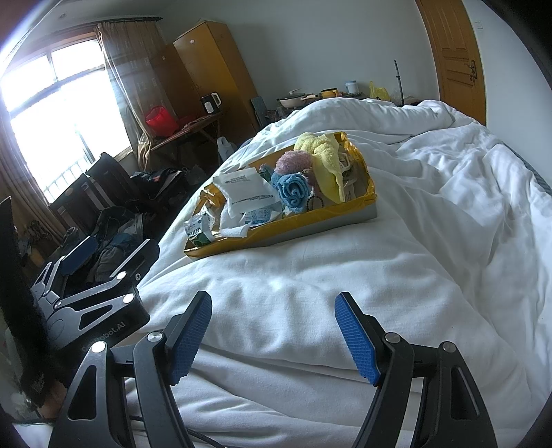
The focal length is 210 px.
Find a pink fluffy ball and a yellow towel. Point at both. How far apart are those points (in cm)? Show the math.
Pink fluffy ball: at (293, 160), depth: about 24.7 cm
Yellow towel: at (328, 159), depth: about 23.5 cm
Difference in the image plane: about 4.1 cm
Depth difference = 24.7 - 23.5 = 1.2 cm
Straight-line distance = sqrt(difference in the image plane^2 + depth difference^2) = sqrt(4.1^2 + 1.2^2) = 4.3 cm
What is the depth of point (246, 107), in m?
1.995
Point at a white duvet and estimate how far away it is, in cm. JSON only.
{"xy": [449, 207], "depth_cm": 27.3}
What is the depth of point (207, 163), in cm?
222.7
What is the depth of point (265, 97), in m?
2.262
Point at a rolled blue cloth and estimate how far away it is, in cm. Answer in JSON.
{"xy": [293, 190], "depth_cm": 23.5}
